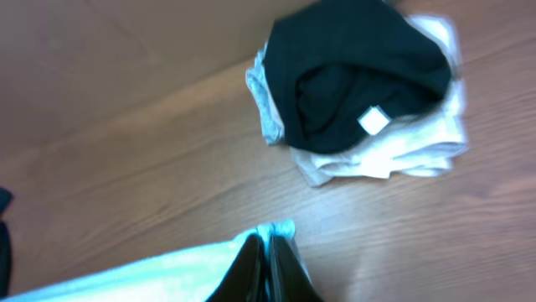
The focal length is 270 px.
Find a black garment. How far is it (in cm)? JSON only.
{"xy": [350, 61], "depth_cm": 33.1}
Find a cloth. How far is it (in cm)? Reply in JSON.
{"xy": [414, 148], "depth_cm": 36.6}
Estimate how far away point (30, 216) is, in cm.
60.2
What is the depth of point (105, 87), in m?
0.54
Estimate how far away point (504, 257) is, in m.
0.35
